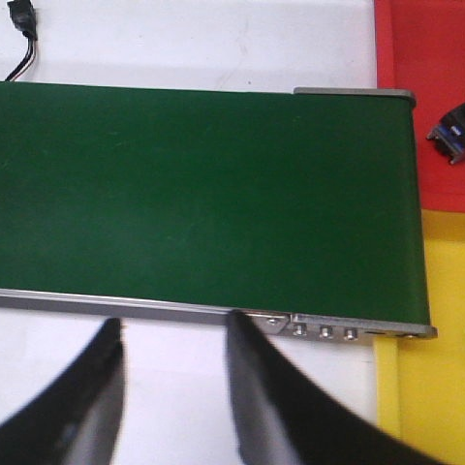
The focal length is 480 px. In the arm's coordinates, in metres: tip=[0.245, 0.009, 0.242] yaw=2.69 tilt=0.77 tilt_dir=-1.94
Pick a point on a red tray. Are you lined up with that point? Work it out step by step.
Red tray: pixel (430, 41)
Going straight down, the gripper lands at: (211, 403)
Error right in the picture ≈ 0.203 m
Error up in the picture ≈ 0.289 m
Picture right, in the arm's axes = (cos(yaw), sin(yaw)) = (cos(2.69), sin(2.69)) = (-0.900, 0.436)
Picture up, in the arm's axes = (-sin(yaw), cos(yaw)) = (-0.436, -0.900)
Move = error right × picture right + error up × picture up = 0.203 × (-0.900, 0.436) + 0.289 × (-0.436, -0.900) = (-0.309, -0.172) m
Goal = tip + move = (0.245, 0.009) + (-0.309, -0.172) = (-0.064, -0.163) m
Length of the move = √((-0.309)² + (-0.172)²) = 0.354 m
Lined up (within 0.02 m)? 0.354 ≥ 0.02, so no
